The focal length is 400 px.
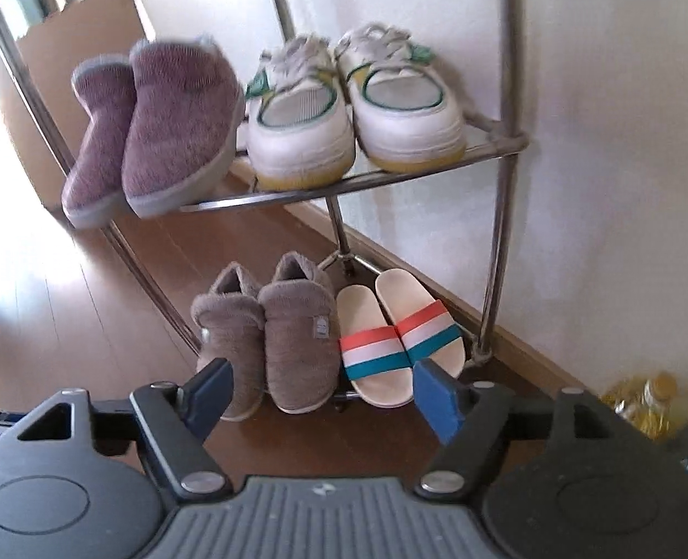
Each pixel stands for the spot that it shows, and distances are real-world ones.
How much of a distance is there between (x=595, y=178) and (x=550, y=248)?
0.404ft

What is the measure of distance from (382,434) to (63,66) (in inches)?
57.15

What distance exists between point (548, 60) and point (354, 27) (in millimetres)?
271

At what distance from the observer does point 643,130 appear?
26.8 cm

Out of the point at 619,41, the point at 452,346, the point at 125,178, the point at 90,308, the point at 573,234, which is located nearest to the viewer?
the point at 619,41

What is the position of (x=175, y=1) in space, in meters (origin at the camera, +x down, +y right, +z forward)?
(-0.709, -0.424, 0.811)

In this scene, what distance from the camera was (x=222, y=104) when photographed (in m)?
0.362

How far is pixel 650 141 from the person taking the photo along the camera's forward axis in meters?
0.268

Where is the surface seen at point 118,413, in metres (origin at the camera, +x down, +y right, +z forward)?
(0.029, -0.047, 0.075)

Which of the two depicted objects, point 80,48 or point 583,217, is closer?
point 583,217

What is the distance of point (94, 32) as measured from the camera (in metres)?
0.962

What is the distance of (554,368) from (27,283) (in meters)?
1.449

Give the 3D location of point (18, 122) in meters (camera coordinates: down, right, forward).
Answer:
(-0.597, -1.253, 1.128)

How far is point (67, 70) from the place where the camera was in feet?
3.377

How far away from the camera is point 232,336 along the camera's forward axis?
620mm

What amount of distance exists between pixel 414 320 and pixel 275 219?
526 mm

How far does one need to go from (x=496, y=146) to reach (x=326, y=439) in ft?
1.648

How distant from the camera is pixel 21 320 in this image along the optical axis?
94.2 centimetres

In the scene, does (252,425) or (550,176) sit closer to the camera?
(550,176)

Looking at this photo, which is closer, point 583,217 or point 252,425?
point 583,217

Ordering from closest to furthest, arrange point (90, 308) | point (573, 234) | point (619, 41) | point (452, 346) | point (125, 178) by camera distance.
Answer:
point (619, 41) → point (125, 178) → point (573, 234) → point (452, 346) → point (90, 308)

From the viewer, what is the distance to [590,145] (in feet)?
1.068

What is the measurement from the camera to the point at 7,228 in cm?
134.9
